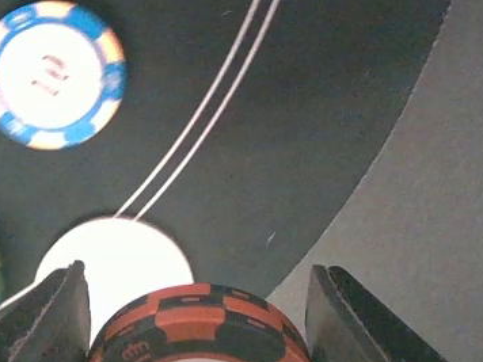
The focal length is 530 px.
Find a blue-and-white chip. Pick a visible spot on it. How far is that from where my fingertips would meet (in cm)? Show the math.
Where the fingertips would meet: pixel (198, 294), depth ≈ 9.6 cm
Blue-and-white chip: pixel (50, 60), depth ≈ 14.4 cm
Forward = object depth − fingertip depth = 14.4 − 9.6 = 4.8 cm
Right of the fingertips ≈ -3.8 cm
Down from the fingertips ≈ -4.7 cm
Straight-line distance = √(forward² + right² + down²) = √(4.8² + (-3.8)² + (-4.7)²) = 7.7 cm
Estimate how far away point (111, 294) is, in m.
0.160
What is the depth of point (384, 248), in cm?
16.3
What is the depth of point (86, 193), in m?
0.158
